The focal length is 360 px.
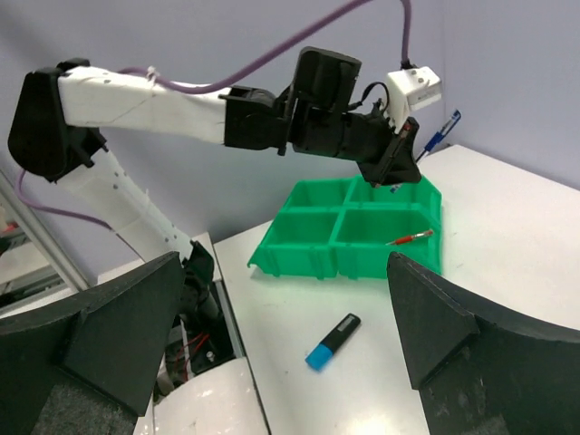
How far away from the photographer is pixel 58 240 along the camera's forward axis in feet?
2.453

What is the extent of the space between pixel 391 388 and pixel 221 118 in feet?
1.283

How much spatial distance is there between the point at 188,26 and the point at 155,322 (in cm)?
68.7

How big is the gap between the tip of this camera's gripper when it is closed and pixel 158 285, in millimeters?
50

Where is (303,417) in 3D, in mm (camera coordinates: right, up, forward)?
(7, -256, 446)

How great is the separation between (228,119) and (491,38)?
656 mm

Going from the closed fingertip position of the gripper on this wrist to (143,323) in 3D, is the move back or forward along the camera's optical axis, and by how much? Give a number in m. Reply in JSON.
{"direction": "back", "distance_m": 0.038}

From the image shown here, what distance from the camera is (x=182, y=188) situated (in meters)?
0.796

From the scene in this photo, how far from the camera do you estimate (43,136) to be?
0.387m

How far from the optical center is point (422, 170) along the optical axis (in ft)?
2.907

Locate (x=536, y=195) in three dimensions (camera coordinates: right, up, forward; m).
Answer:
(0.473, 0.039, 0.699)

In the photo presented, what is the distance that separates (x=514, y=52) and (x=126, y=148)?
0.808 meters

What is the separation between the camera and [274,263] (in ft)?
2.168

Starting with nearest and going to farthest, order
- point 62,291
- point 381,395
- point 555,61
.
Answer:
point 381,395
point 555,61
point 62,291

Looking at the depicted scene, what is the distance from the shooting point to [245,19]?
2.271ft

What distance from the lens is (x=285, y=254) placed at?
636mm

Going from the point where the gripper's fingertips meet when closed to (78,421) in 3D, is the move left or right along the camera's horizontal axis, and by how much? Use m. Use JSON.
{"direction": "left", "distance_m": 0.044}

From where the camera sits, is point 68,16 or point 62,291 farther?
point 62,291

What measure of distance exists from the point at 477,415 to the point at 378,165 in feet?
1.327

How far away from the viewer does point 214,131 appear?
405mm

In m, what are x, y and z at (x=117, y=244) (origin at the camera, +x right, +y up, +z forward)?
(-0.412, -0.067, 0.806)

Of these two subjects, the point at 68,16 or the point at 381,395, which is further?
the point at 68,16

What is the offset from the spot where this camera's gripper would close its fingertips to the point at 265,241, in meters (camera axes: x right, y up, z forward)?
(-0.059, -0.034, 0.558)

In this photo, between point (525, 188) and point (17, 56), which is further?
point (525, 188)

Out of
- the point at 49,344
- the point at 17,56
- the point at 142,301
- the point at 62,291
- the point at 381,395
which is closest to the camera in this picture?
the point at 49,344

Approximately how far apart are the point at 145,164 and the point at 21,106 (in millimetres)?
374

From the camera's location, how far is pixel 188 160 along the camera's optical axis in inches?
30.50
